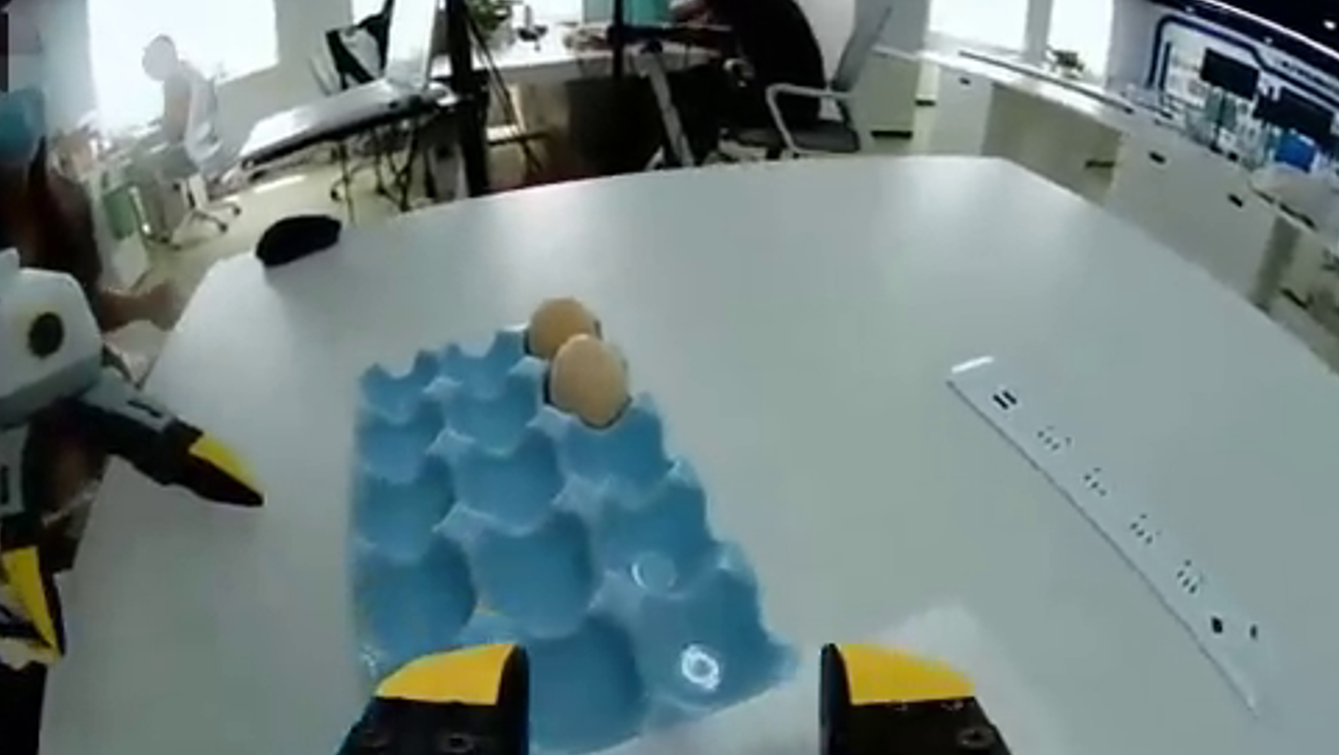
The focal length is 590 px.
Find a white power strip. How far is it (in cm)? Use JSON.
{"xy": [1073, 463], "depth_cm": 28.6}
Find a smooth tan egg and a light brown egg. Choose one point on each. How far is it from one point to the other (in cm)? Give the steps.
Smooth tan egg: at (591, 388), depth ≈ 27.1 cm
Light brown egg: at (560, 318), depth ≈ 31.0 cm
Difference across the image ≈ 4.3 cm
Depth difference = 31.0 - 27.1 = 3.9 cm
Total distance = sqrt(difference across the image^2 + depth difference^2) = sqrt(4.3^2 + 3.9^2) = 5.8 cm
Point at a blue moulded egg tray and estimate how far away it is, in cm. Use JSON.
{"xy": [547, 533], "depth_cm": 21.7}
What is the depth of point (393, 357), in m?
0.366
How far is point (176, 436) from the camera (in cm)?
21.9
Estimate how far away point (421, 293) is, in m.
0.435
